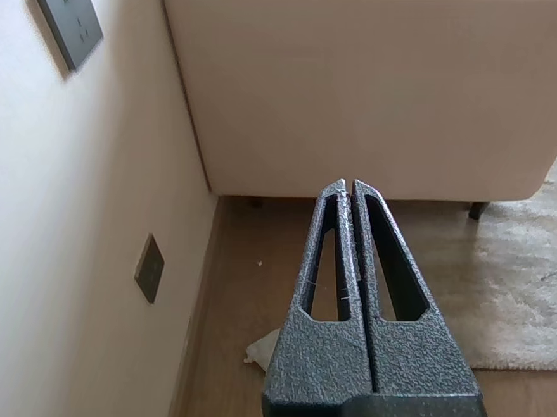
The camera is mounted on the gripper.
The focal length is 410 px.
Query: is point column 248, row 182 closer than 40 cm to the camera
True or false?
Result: false
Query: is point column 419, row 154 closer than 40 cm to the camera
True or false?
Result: false
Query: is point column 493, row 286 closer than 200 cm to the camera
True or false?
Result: true
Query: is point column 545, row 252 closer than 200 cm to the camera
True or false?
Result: true
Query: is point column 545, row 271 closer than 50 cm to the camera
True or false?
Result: false
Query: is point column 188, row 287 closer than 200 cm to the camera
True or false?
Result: true
